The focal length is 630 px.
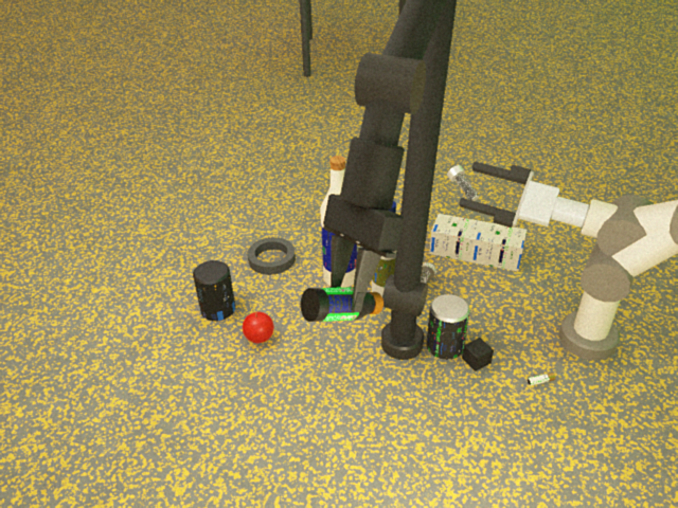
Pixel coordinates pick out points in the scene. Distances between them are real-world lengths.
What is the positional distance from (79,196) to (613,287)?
133.7cm

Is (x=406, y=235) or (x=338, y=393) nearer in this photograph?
(x=406, y=235)

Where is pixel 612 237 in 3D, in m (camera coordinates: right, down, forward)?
(0.467, -0.028, 1.069)

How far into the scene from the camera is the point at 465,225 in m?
1.435

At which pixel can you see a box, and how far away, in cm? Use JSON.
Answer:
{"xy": [477, 241], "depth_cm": 139.8}

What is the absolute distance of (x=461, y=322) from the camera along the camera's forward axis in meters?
1.146

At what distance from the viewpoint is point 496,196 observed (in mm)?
1650

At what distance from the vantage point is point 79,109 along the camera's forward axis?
2.108 m

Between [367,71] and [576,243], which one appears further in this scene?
[576,243]

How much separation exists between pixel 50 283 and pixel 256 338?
534 mm

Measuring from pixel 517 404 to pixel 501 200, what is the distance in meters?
0.664

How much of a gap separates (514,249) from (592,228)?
0.296m

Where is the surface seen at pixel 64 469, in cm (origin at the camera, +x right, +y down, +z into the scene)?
(-45.6, 35.7, 103.8)

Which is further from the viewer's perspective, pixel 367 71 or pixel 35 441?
pixel 35 441

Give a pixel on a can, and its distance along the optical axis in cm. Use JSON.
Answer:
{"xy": [447, 326], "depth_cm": 114.8}

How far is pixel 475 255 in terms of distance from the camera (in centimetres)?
142.3

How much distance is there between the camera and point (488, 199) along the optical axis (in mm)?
1639

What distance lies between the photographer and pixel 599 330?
46.38 inches

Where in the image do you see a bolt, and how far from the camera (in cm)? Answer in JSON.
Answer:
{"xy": [462, 182], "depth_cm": 117.9}

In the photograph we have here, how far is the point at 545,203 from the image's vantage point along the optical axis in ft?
3.694
